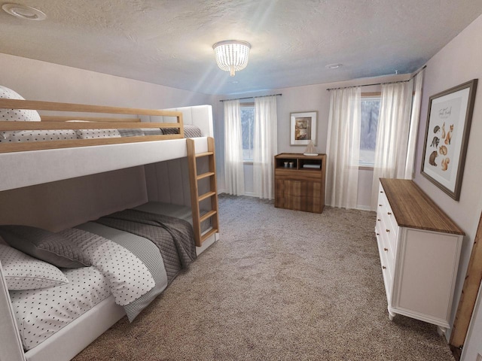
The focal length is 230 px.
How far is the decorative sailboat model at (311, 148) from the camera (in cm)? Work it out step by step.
Endpoints: (310, 140), (310, 156)
Actual span ~ 29.4 cm
Span in pixels = 156 - 140 = 16 px
Depth = focal length * actual span / span in pixels = 230 * 29.4 / 16 = 422.6 cm
